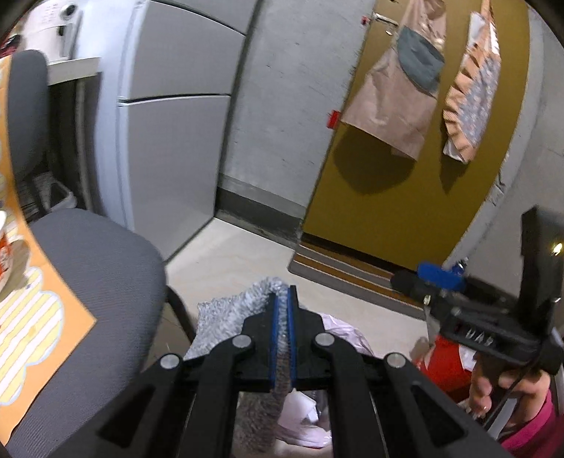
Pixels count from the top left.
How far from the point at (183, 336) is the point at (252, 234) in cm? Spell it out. Sixty-one centimetres.
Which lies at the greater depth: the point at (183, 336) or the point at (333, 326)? The point at (183, 336).
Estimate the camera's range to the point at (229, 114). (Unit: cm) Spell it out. Ninety-one centimetres.
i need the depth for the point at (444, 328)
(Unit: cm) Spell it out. Eleven centimetres.
